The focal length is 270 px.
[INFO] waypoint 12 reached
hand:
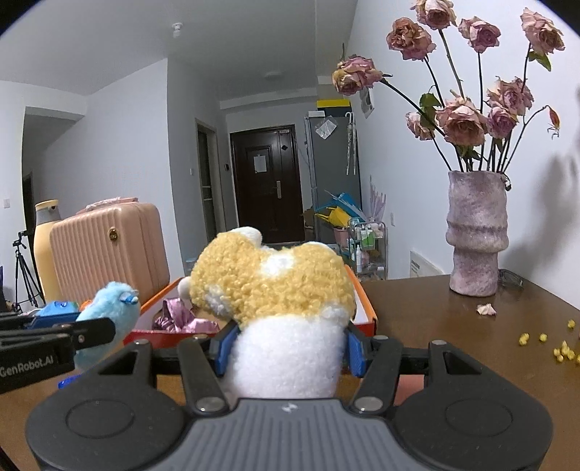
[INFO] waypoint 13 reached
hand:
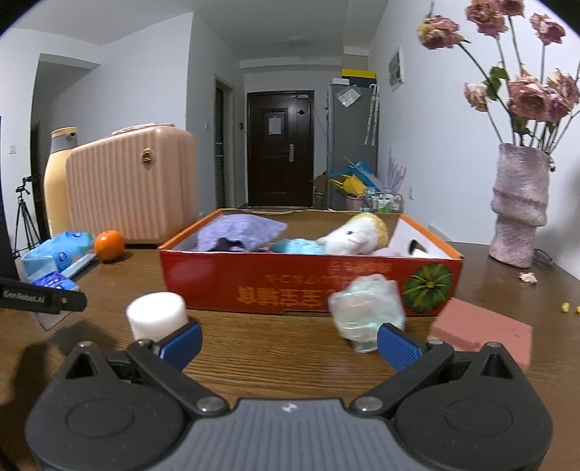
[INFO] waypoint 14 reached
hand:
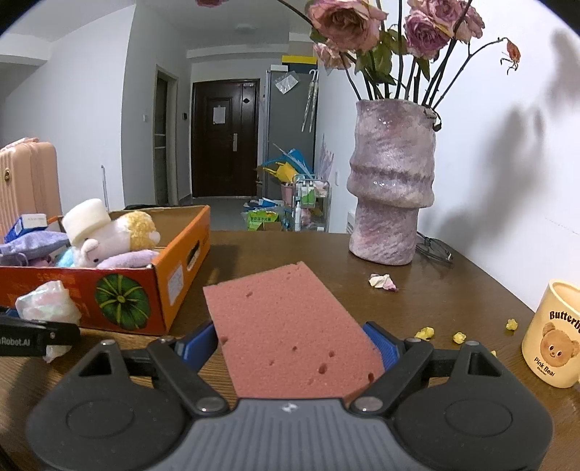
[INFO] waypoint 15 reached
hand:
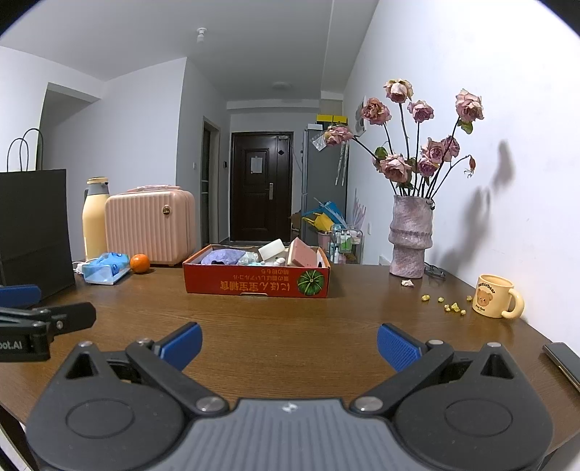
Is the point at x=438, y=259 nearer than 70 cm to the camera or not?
No.
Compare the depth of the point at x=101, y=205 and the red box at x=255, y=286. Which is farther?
The point at x=101, y=205.
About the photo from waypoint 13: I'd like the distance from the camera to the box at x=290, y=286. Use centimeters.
Approx. 26.7 cm.
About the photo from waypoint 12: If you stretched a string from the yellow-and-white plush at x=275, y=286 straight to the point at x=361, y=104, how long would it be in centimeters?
Approx. 250.8 cm.
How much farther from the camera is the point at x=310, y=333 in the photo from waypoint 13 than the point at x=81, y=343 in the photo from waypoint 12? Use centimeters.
12.8 cm.
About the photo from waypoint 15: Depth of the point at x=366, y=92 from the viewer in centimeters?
Approx. 201.4 cm.
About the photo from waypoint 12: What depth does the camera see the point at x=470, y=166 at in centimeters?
Approx. 39.5 cm.
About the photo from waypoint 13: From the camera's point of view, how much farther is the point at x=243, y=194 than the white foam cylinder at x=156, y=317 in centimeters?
Approx. 446.9 cm.
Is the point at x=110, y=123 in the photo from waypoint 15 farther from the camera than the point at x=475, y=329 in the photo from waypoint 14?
Yes.
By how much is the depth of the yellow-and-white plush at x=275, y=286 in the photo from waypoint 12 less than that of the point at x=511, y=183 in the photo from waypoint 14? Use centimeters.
19.4 cm.
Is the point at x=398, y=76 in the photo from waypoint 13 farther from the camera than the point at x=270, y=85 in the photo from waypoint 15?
No.
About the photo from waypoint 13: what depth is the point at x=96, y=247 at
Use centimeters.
Approx. 40.4 cm.
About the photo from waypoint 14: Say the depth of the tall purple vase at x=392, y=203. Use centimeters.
Approx. 34.2 cm.
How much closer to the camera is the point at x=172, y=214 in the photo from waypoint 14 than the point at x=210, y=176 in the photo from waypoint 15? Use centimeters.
381.5 cm.
